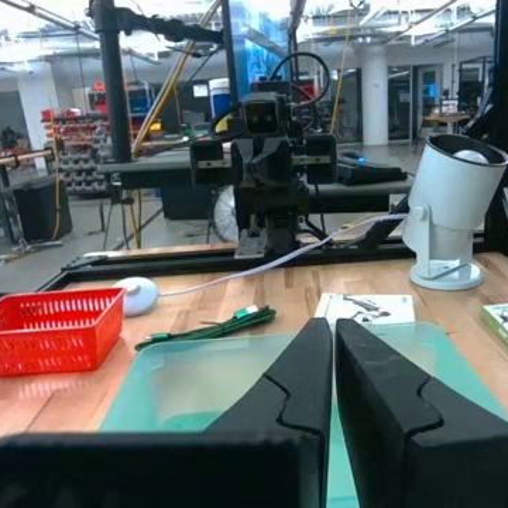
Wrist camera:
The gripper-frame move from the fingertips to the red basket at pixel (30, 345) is 24.1 cm to the left, 15.3 cm down and 25.3 cm forward.
